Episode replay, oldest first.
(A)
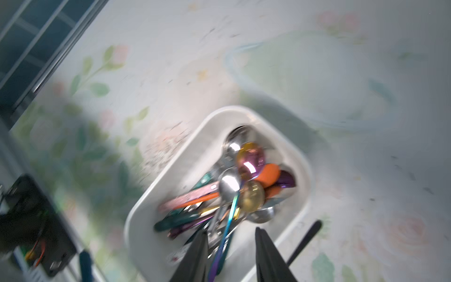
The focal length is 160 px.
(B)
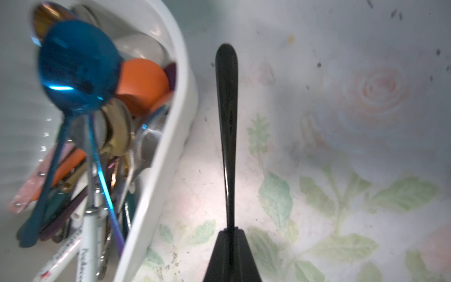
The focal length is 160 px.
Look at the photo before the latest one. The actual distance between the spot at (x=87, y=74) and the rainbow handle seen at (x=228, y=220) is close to 16.2 in.
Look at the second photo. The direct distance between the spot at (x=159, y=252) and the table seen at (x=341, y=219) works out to 7.3 in.
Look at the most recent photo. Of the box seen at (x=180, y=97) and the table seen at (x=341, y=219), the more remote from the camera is the table.
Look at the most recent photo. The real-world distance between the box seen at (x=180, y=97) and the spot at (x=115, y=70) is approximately 2.5 in.
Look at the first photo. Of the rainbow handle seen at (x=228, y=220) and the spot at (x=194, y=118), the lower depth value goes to the rainbow handle seen at (x=228, y=220).
